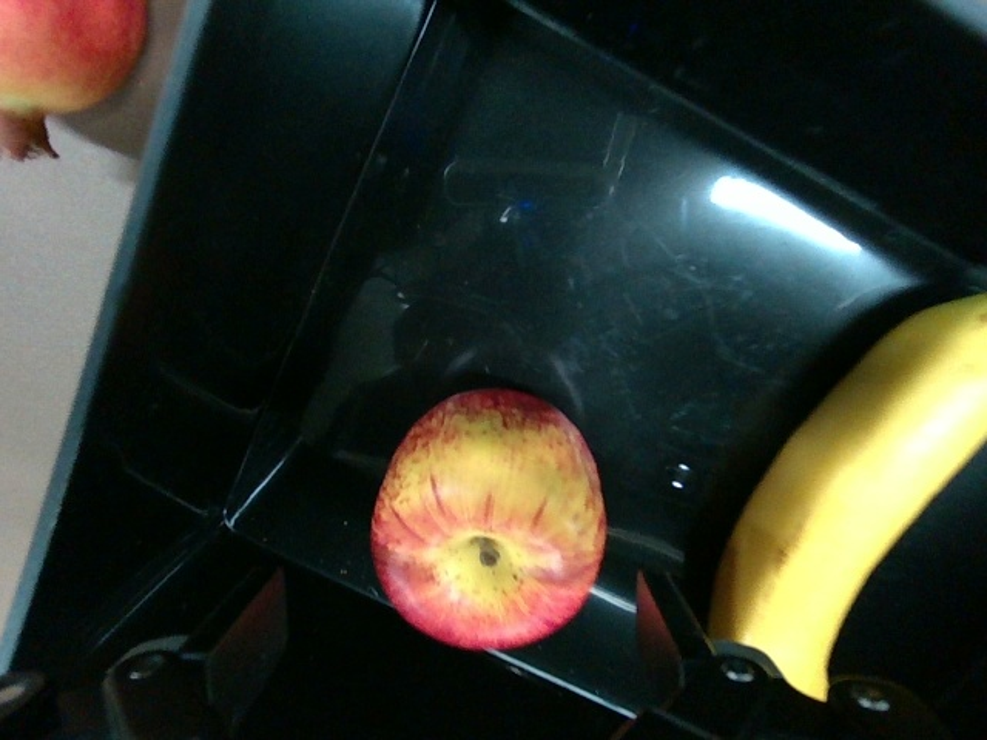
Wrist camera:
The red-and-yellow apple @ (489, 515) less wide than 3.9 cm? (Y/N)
N
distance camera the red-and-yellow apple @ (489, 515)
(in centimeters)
Approximately 15.6 cm
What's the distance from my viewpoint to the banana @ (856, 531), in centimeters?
Approximately 18.3 cm
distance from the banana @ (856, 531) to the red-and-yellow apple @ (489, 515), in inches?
Approximately 4.6 in
